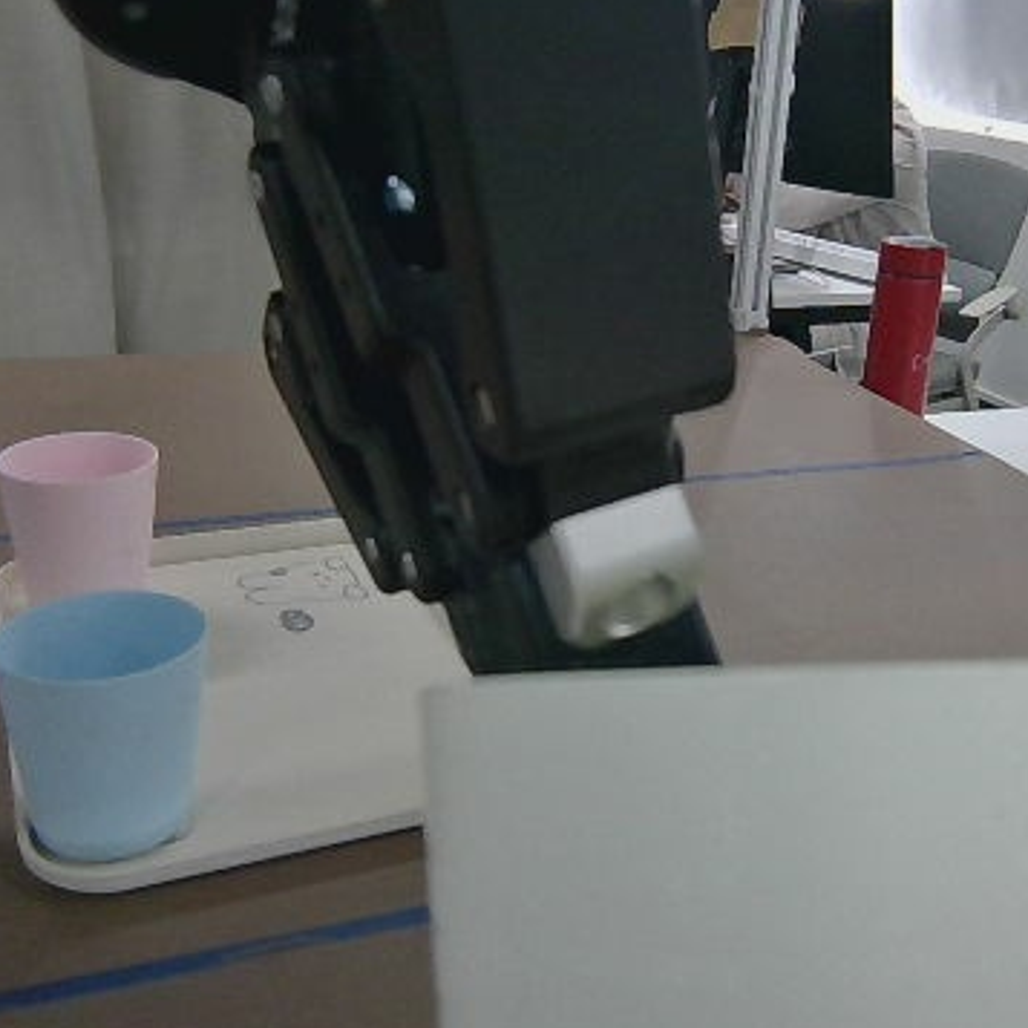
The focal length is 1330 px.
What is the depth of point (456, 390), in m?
0.19
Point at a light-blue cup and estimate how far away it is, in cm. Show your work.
Position in the image: (87, 649)
Endpoints: (97, 594), (97, 859)
Span in pixels = 859 − 594 = 265 px
Actual span ≈ 10.0 cm
Depth = focal length × actual span / span in pixels = 1330 × 10.0 / 265 = 50.2 cm
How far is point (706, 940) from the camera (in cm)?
13.0
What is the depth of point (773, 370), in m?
1.25
